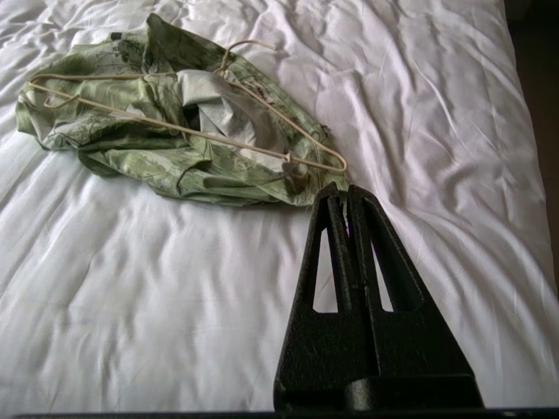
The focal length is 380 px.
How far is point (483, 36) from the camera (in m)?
0.649
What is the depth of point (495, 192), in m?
0.465
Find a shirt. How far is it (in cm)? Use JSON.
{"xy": [163, 157], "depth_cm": 42.0}
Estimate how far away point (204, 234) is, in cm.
41.1
